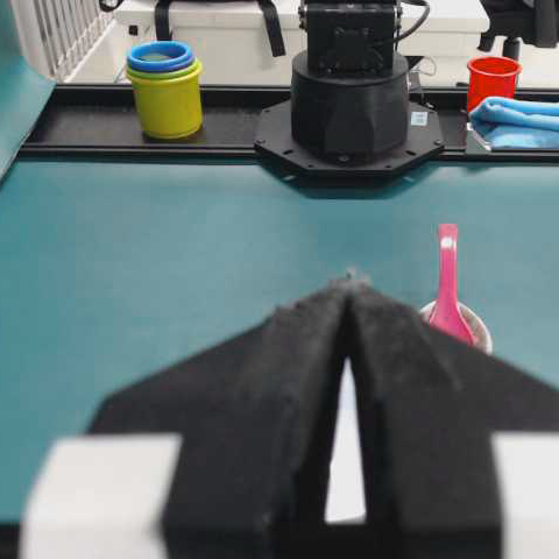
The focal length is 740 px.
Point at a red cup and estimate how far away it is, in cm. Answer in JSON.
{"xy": [492, 79], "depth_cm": 87.8}
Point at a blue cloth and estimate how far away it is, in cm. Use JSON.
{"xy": [542, 120], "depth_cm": 84.3}
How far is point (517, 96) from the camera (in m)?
0.95
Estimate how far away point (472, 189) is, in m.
0.76
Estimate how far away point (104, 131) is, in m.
0.85
